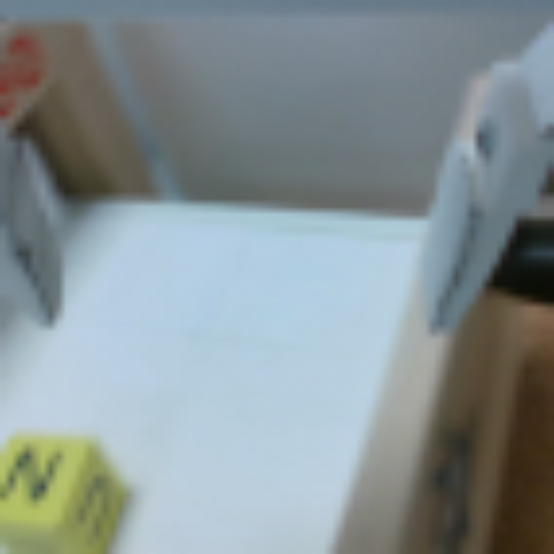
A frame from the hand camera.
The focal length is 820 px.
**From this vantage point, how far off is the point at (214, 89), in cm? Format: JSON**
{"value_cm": 49.9}

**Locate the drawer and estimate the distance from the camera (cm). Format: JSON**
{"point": [261, 401], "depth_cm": 32.9}

